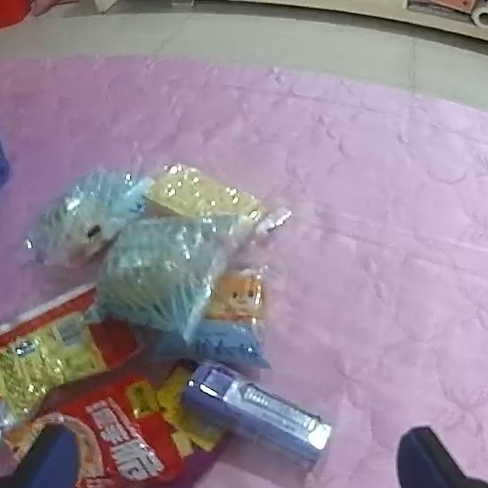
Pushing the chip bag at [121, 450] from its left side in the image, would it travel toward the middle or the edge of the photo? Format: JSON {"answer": "the middle"}
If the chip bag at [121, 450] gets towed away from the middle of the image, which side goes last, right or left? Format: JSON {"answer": "right"}
